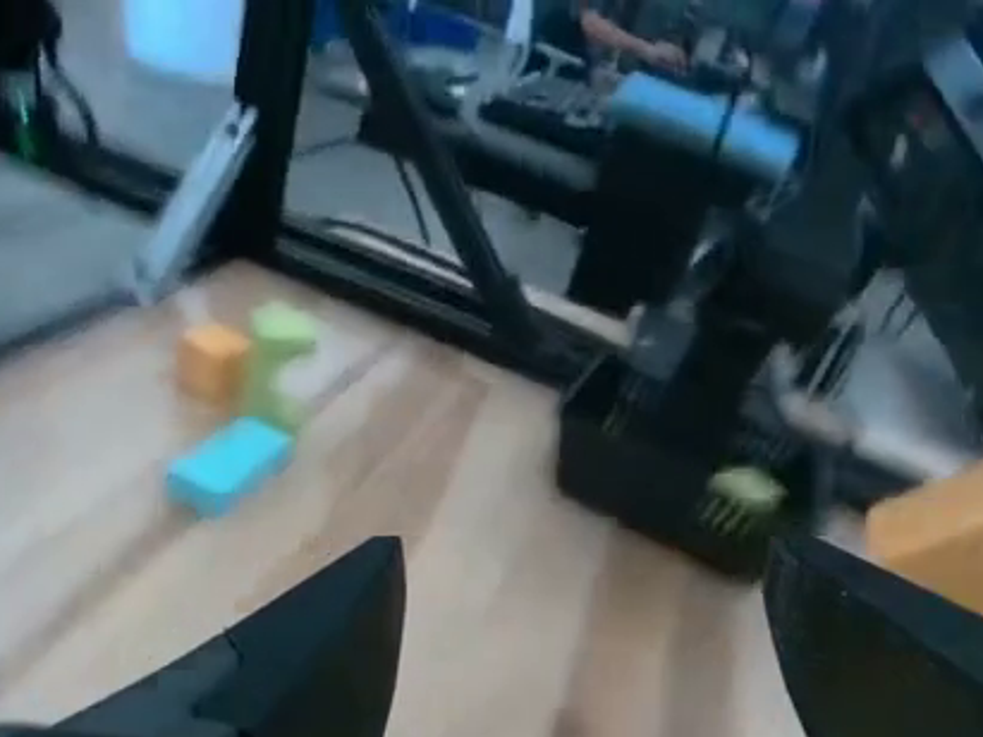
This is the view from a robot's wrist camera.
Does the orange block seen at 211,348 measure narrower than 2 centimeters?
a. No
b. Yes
a

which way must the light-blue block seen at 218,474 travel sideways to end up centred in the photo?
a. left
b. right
b

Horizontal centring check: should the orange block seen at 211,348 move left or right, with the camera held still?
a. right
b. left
a

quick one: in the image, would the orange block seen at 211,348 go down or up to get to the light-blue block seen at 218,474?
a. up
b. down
b

